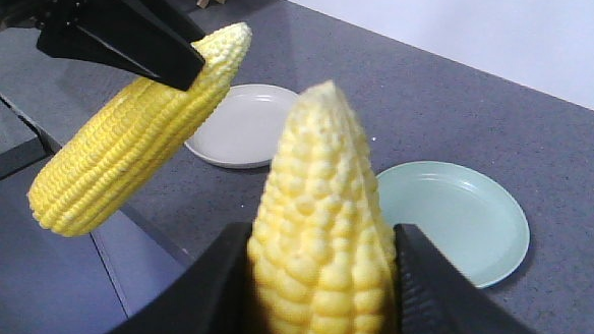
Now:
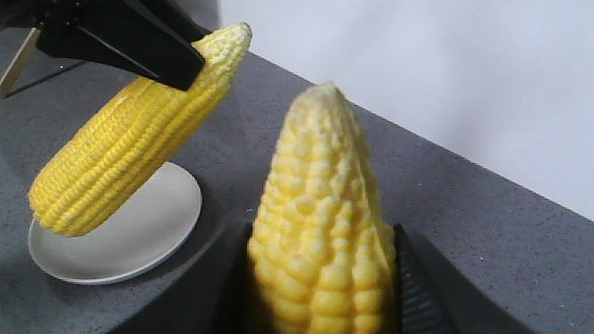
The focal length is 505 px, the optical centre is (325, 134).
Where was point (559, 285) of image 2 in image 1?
out of view
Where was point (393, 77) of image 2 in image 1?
[449, 22]
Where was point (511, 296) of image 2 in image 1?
[564, 173]
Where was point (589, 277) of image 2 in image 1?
out of view
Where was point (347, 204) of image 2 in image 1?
moved
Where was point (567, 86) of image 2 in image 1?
out of view
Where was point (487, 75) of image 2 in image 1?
[534, 11]
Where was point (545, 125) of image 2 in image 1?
[582, 47]
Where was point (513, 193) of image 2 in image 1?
[554, 108]
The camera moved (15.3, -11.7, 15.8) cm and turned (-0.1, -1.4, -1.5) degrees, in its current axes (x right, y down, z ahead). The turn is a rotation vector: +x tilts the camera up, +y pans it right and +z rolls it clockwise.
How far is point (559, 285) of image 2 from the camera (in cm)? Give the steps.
In image 1: out of view, so can't triangulate
Depth ≈ 58.3 cm
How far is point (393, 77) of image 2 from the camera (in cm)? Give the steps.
In image 1: (449, 22)
Lens distortion: small
Corrected for the turn = (449, 22) rotated by (0.1, 1.4, 1.5) degrees = (465, 24)
Disparity in x = 465 - 393 = 72 px
Pixels from centre = 465 - 325 = 140 px
Depth = (focal length · move right - pixels from centre · move ahead) / disparity = (505 · 15.3 - 140 · 15.8) / 72 = (7726.5 - 2212) / 72 = 5514.5 / 72 = 76.6 cm
